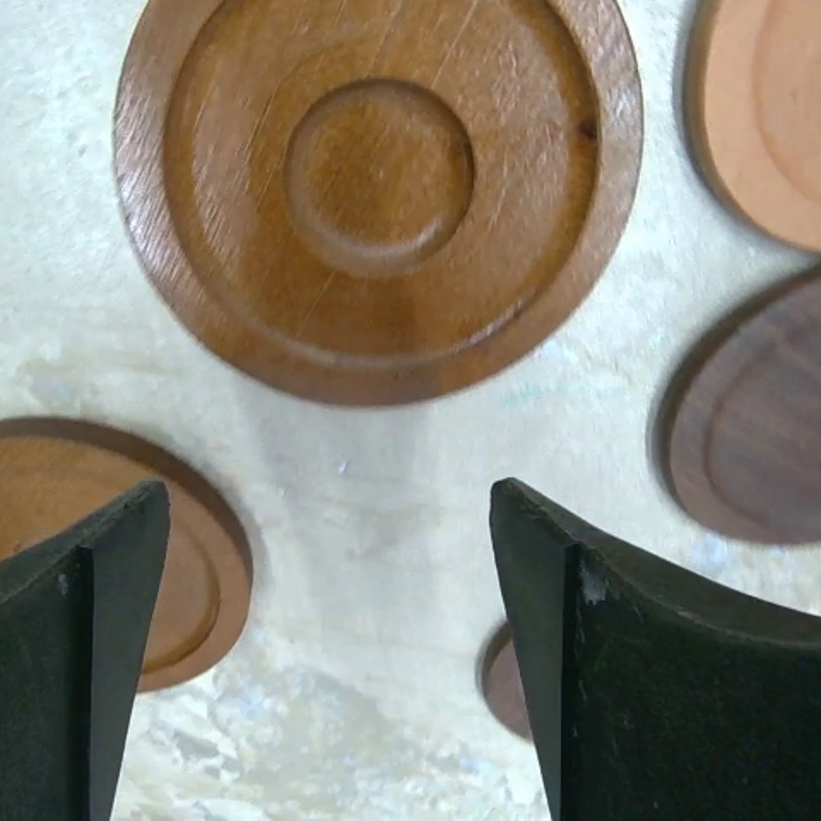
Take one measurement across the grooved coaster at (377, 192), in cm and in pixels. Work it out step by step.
True size ≈ 10.8 cm
Edge pixels: (122, 202), (630, 202)
Apparent size = 630 - 122 = 508 px
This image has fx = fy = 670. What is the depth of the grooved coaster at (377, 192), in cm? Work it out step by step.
Depth = focal length * true size / apparent size = 670 * 10.8 / 508 = 14.2 cm
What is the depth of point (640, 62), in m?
0.137
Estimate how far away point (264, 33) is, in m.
0.128
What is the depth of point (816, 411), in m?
0.173
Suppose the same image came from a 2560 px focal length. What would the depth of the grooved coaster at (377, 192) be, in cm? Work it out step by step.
Depth = focal length * true size / apparent size = 2560 * 10.8 / 508 = 54.4 cm
